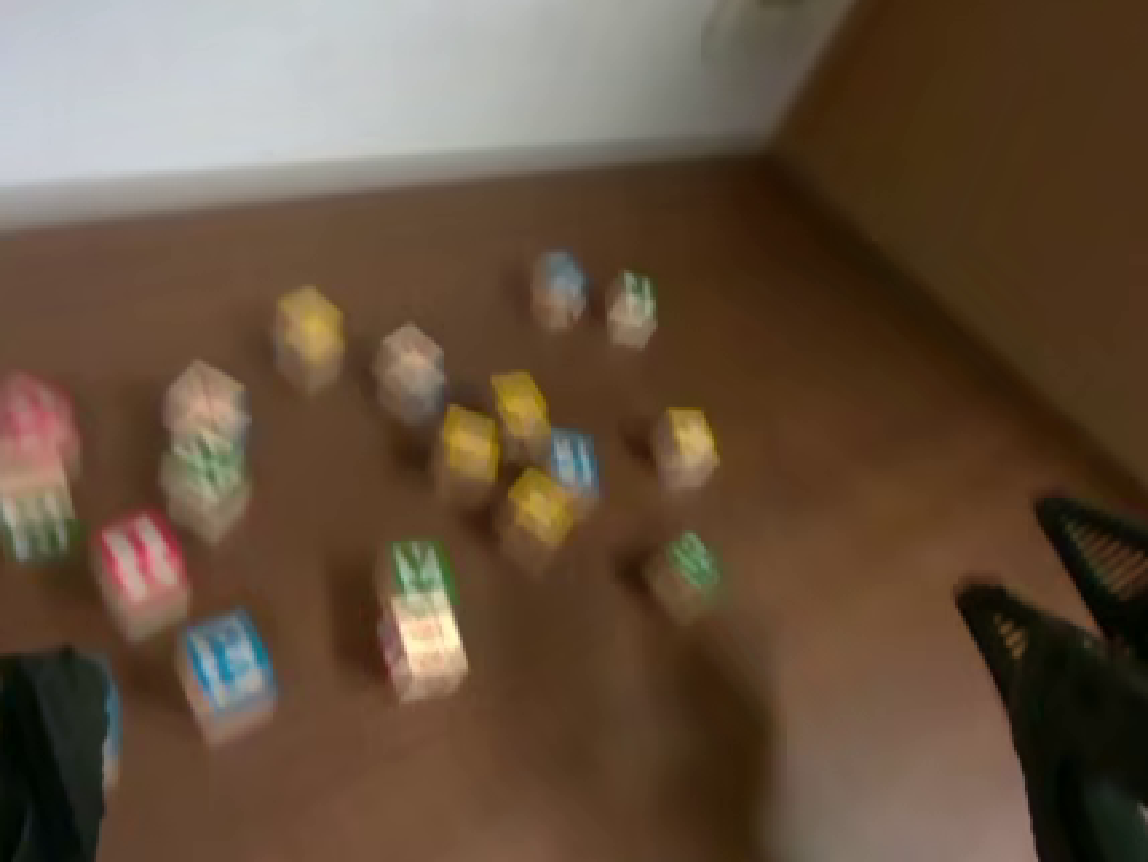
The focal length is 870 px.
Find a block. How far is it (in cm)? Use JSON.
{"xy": [228, 689], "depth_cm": 37.7}
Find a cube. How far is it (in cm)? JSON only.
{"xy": [135, 558], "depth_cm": 39.7}
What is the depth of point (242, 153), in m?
0.64
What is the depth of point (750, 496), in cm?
63.3
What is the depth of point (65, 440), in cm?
44.6
